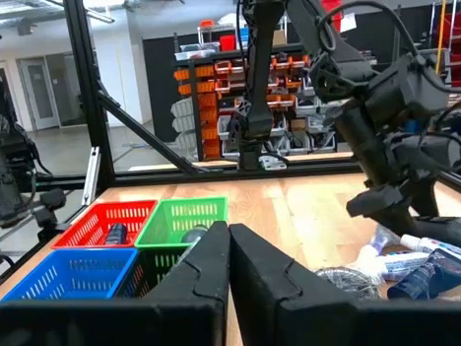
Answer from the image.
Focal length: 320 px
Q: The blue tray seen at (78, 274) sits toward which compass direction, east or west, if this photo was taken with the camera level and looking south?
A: East
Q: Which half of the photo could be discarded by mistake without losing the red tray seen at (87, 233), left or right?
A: Right
